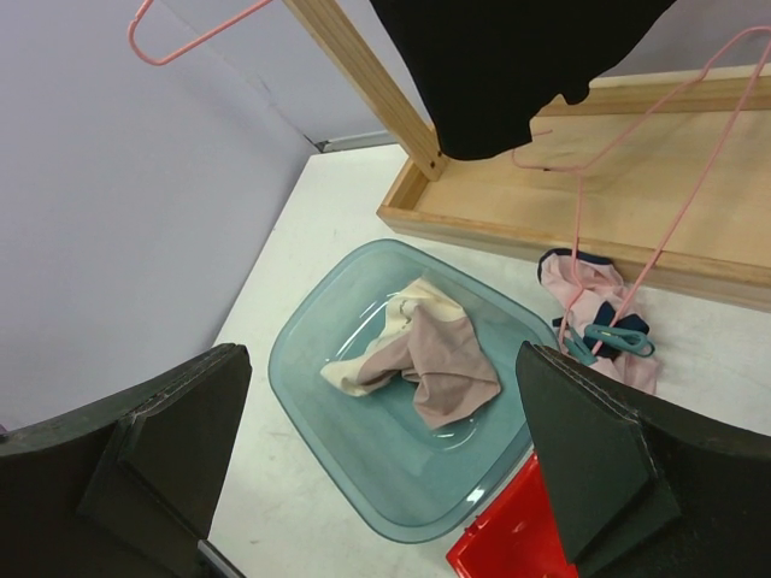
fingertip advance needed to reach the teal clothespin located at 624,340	14.9 centimeters
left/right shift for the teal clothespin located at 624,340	right 21.4 centimeters
